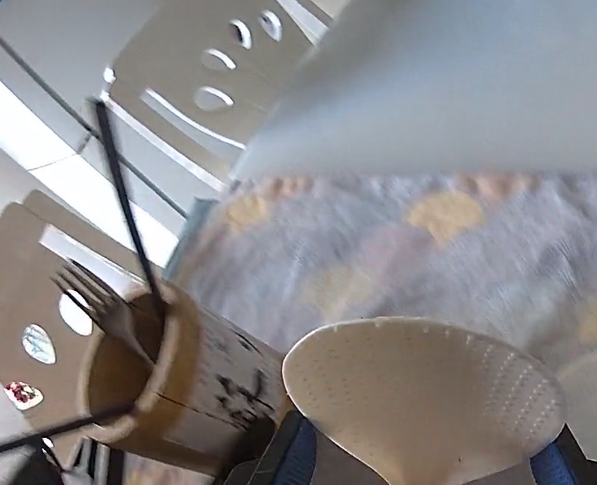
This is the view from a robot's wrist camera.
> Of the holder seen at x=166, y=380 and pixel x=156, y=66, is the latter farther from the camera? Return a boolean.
true
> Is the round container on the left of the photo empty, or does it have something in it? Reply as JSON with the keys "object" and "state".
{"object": "round container", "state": "has something in it"}
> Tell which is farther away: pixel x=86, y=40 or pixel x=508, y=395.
pixel x=86, y=40
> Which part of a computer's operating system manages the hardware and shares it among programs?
The kernel
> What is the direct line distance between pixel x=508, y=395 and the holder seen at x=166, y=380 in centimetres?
14.8
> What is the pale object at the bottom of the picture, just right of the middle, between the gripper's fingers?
A cream-coloured scoop or spoon head
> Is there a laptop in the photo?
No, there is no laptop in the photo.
